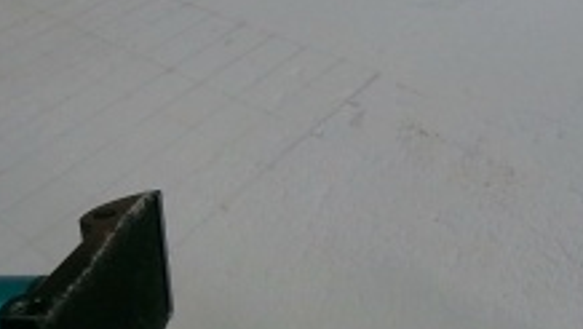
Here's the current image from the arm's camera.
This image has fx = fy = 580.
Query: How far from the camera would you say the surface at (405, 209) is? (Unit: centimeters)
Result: approx. 18.7cm
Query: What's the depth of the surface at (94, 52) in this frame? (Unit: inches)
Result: approx. 10.9in
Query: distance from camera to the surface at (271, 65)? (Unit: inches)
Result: approx. 10.1in
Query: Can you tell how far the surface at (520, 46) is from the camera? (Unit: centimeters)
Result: approx. 25.6cm
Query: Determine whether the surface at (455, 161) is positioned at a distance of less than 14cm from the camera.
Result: no
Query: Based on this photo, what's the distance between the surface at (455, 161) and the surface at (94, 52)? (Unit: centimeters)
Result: approx. 17.3cm
